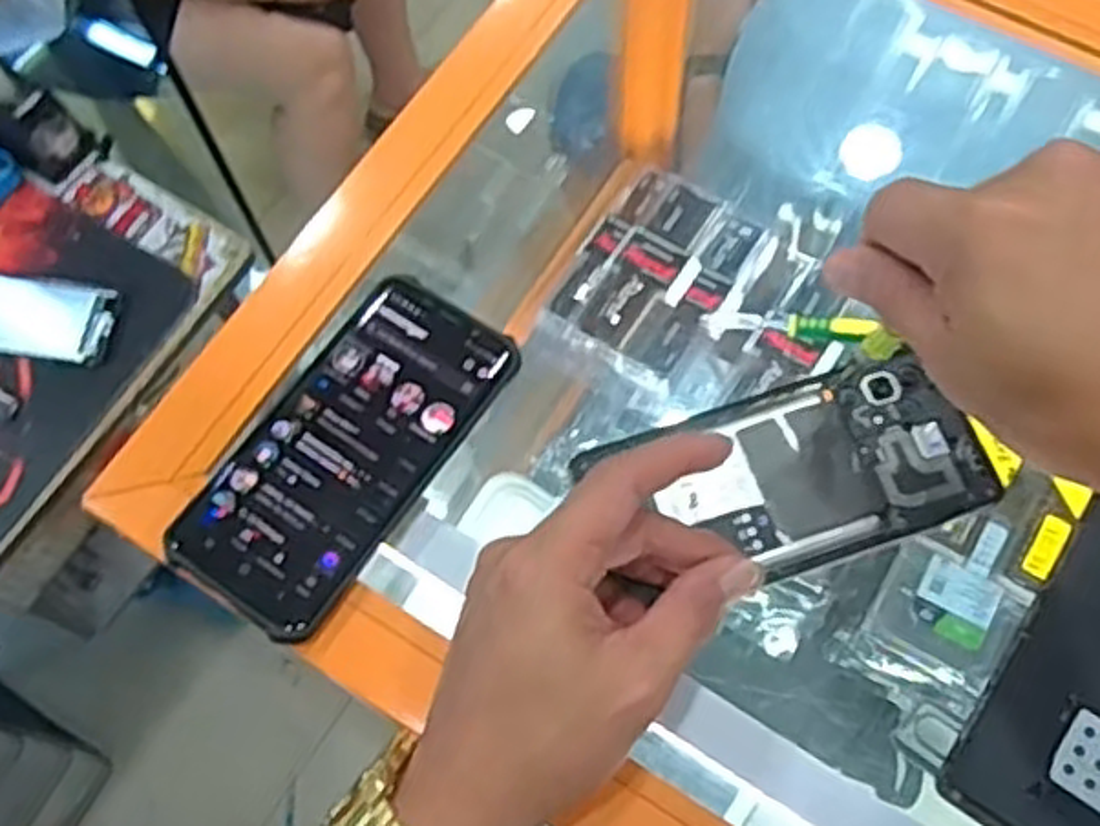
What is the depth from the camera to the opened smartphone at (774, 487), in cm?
42.3
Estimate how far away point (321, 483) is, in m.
0.43
